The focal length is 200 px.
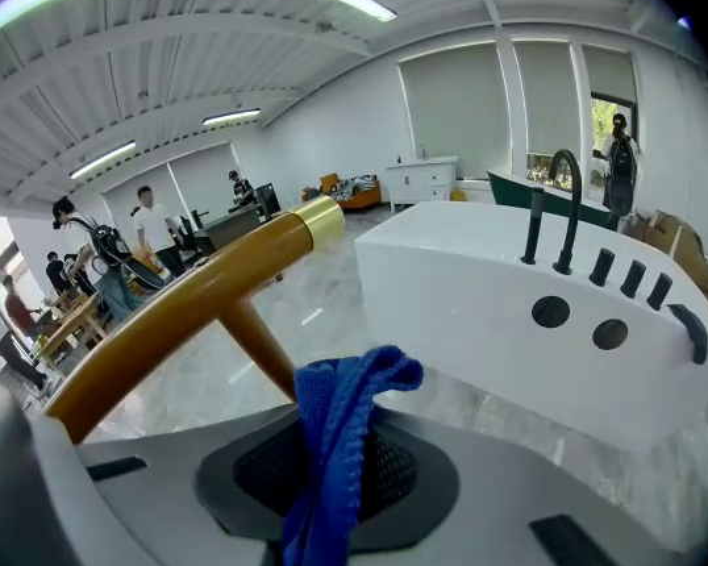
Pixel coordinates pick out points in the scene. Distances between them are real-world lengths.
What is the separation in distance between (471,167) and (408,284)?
3204mm

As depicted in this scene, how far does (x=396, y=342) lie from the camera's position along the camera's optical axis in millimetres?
946

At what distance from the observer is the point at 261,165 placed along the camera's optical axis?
4.73m

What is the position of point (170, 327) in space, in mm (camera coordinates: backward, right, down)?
(-64, -78, 17)

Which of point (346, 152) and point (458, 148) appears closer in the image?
point (458, 148)

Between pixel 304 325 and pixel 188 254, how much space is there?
433.8 centimetres

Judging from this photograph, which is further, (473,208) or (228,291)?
(473,208)

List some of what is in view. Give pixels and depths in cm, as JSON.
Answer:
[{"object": "blue knitted cloth", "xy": [342, 408], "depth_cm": 7.1}]

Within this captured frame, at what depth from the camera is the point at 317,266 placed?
6.685 feet

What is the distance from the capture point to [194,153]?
3.40 metres

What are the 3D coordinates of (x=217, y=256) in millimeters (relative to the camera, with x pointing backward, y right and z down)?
(-83, -64, -14)

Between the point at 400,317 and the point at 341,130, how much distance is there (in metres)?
4.02

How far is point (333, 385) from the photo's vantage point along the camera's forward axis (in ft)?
0.27

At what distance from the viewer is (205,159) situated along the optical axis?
143.45 inches

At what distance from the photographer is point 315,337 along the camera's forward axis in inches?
46.06

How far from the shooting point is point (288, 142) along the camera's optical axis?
13.460 ft

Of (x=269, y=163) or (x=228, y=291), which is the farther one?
(x=269, y=163)

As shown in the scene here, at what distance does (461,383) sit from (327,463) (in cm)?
93.7
